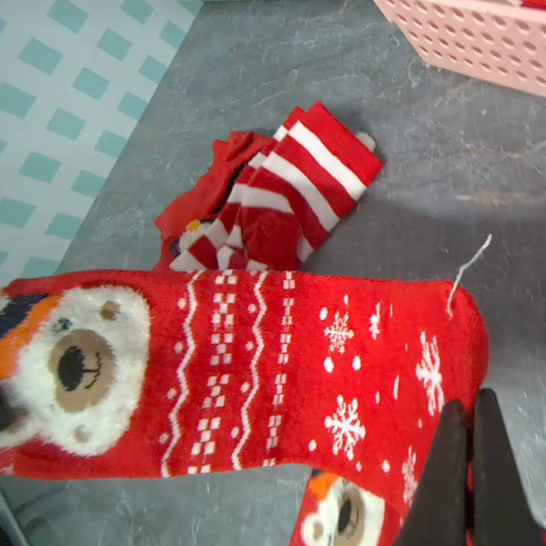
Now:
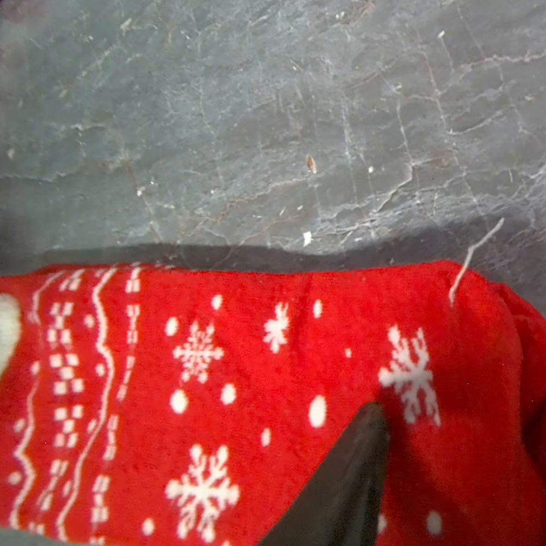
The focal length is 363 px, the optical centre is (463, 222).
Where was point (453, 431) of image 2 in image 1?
moved
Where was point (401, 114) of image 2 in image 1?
out of view
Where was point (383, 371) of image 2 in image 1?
moved
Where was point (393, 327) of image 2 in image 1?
moved
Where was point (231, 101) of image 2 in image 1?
out of view
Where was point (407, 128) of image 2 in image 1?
out of view
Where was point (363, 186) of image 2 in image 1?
out of view
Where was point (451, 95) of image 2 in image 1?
out of view
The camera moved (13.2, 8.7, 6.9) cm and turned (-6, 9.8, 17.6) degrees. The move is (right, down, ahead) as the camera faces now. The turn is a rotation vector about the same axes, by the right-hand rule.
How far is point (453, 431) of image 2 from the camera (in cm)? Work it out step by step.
Match in image 1: it moved, so can't triangulate
Depth: about 7.6 cm
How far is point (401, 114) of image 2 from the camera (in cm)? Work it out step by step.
Match in image 1: out of view, so can't triangulate
Depth: about 12.5 cm
